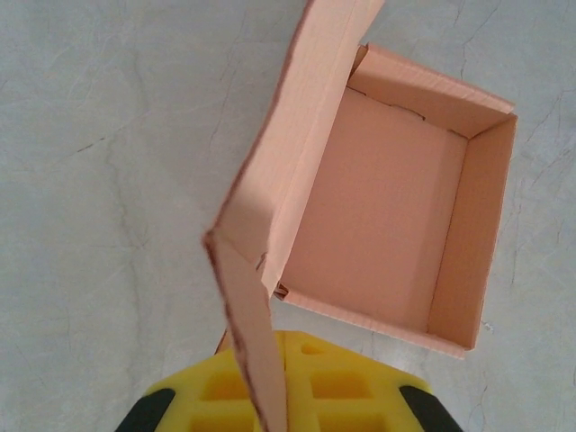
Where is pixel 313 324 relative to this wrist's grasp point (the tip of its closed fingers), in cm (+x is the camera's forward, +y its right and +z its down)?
(12.6, 1.8, 3.1)

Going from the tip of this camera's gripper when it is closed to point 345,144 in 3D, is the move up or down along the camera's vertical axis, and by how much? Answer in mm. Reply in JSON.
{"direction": "up", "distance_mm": 83}

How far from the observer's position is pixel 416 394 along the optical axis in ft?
0.198

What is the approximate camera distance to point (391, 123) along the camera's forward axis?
0.240 m

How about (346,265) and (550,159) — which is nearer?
(346,265)

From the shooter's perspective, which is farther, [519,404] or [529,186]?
[529,186]

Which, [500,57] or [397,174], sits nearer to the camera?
[397,174]

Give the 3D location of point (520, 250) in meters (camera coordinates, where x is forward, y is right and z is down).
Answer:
(0.246, 0.167, 0.024)

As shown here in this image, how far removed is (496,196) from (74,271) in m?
0.251

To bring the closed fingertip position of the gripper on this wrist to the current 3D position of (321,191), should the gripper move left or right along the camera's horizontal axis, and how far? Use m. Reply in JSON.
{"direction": "right", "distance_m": 0.024}

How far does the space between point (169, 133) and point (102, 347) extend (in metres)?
0.132

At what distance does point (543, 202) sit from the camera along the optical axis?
0.254 meters

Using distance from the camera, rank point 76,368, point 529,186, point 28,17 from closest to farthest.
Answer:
1. point 76,368
2. point 28,17
3. point 529,186

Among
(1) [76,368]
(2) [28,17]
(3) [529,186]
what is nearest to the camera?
(1) [76,368]

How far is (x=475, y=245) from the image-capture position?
210 mm

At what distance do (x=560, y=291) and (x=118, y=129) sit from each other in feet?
1.040

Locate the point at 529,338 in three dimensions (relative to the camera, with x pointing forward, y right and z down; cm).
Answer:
(23.8, 16.8, 8.3)

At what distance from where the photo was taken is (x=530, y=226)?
0.820 feet

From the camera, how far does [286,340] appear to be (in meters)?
0.083

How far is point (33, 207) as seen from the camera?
203 millimetres

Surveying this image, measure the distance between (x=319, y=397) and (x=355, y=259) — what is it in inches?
6.20

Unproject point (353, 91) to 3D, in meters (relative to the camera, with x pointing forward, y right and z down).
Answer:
(0.240, 0.048, -0.086)

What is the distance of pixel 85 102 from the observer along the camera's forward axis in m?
0.216

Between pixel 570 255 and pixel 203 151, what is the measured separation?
26.7cm

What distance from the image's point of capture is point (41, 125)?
0.690 feet

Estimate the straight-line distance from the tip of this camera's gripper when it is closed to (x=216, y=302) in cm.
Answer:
12.6

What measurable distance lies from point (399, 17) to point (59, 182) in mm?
257
